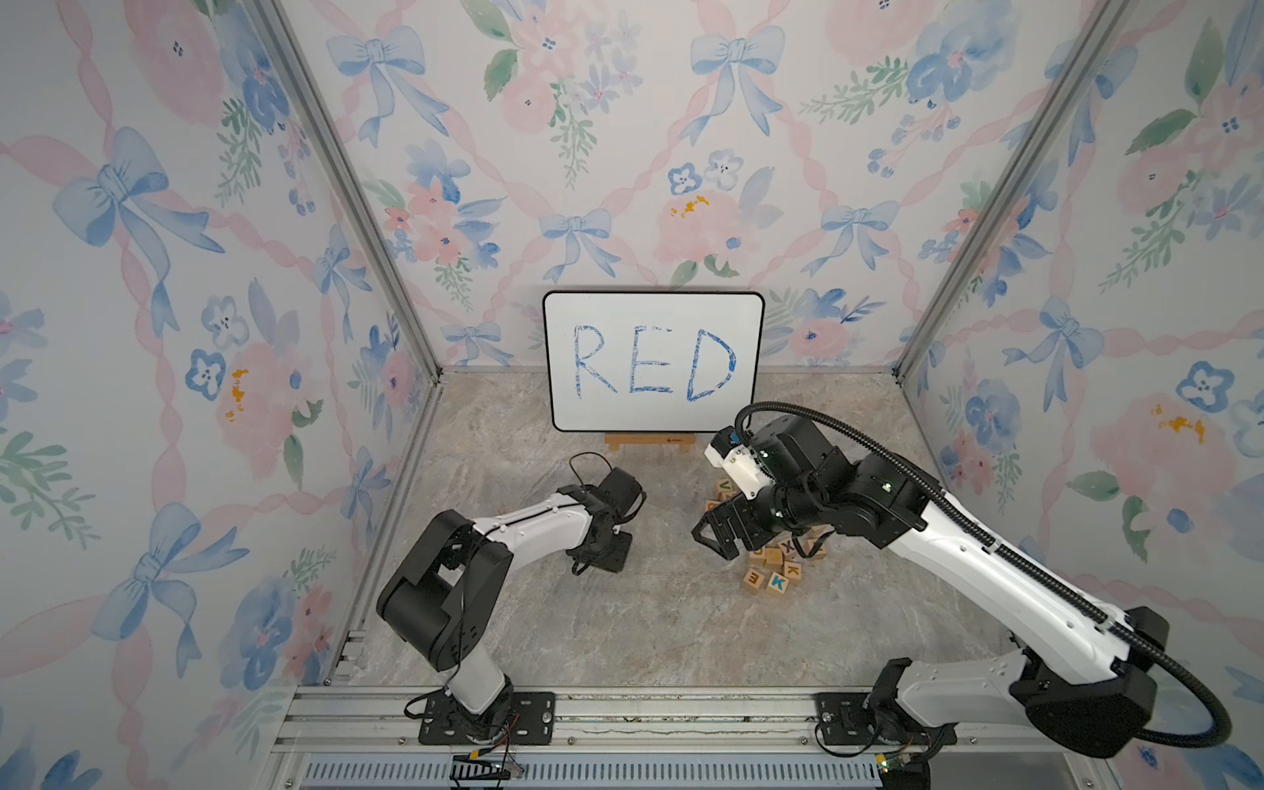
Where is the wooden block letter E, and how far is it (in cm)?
(754, 579), 87.5 cm
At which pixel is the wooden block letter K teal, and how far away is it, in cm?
(776, 584), 86.7 cm
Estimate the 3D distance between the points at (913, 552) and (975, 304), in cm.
79.6
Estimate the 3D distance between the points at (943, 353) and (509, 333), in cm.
100.9
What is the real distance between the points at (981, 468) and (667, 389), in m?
0.655
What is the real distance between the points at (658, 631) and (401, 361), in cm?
83.1
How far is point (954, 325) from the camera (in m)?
1.080
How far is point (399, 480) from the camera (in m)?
1.089
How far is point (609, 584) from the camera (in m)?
0.899
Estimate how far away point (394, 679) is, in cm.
79.8
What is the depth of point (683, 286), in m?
1.089
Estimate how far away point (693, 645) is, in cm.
83.1
